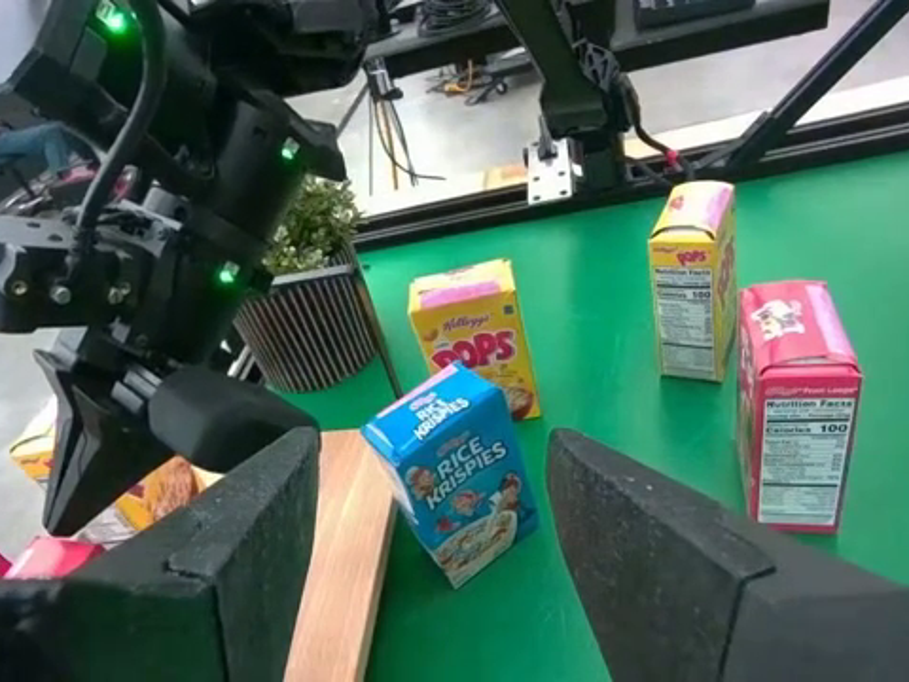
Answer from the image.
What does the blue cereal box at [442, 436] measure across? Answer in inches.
Around 3.0 in across.
